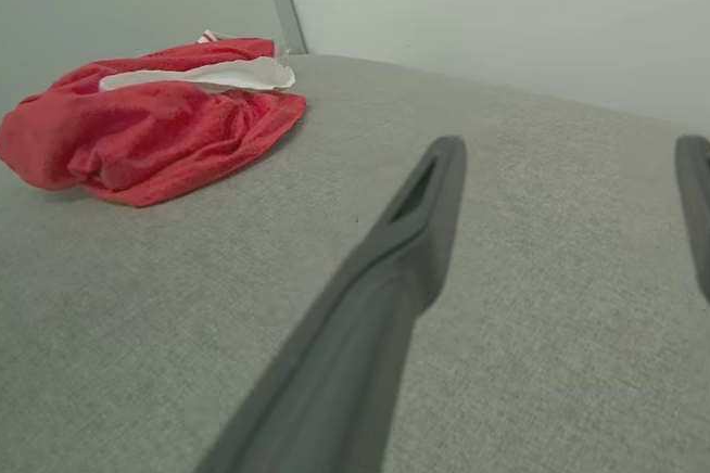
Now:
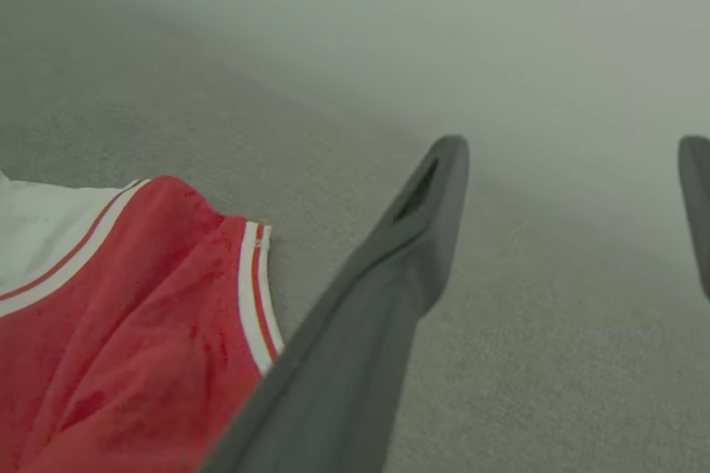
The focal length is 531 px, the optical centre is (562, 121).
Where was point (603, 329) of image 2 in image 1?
out of view
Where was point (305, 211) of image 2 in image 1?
out of view
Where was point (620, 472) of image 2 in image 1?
out of view
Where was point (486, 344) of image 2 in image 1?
out of view
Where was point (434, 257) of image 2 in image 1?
on the gripper
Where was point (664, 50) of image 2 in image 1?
out of view
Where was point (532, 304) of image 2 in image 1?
out of view
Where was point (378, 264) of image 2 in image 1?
on the gripper
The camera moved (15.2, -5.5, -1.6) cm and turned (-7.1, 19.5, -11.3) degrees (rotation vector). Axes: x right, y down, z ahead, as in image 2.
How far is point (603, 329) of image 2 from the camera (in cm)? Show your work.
In image 1: out of view, so can't triangulate
Estimated depth: about 36.6 cm
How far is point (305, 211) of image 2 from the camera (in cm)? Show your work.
In image 1: out of view, so can't triangulate
Estimated depth: about 36.3 cm
